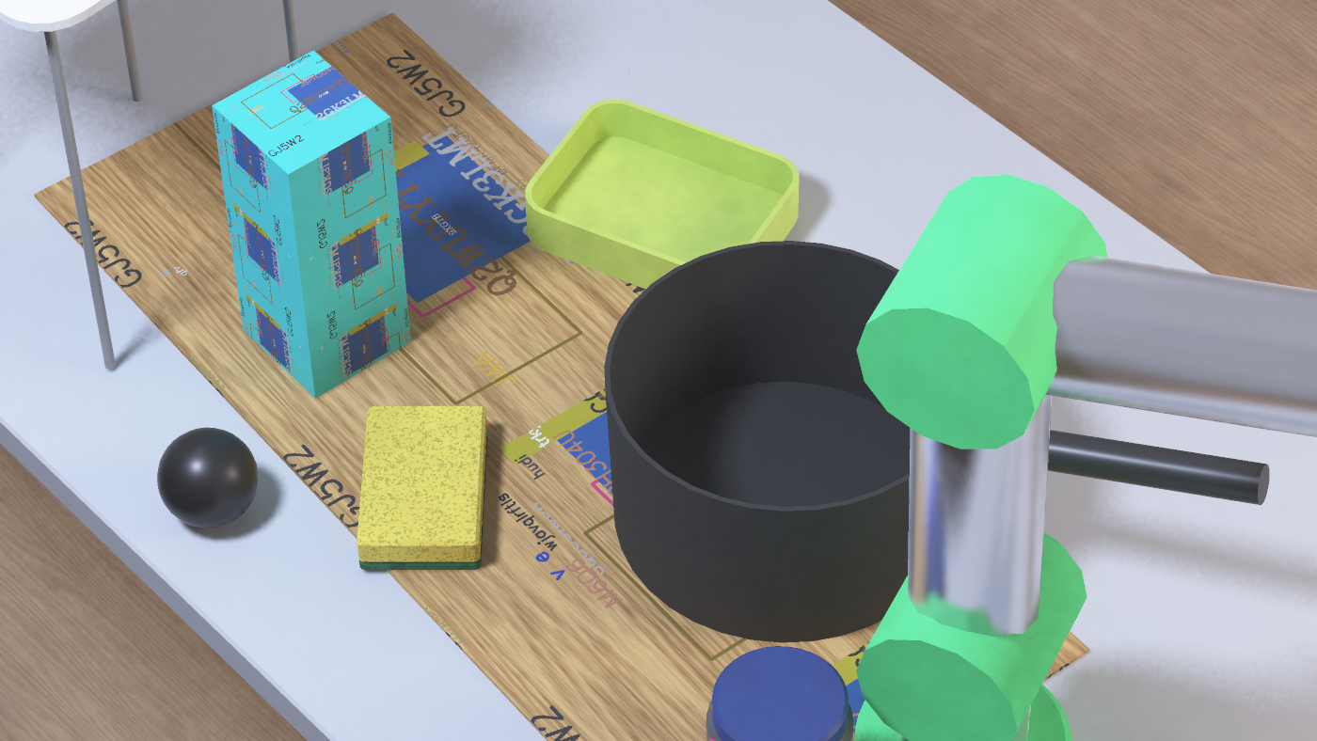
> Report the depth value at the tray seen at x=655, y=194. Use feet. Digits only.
7.3
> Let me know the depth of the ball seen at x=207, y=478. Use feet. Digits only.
6.6
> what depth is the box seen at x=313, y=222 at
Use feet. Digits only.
6.6
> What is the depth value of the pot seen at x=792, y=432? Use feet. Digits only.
6.8
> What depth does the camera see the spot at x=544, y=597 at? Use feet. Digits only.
6.6
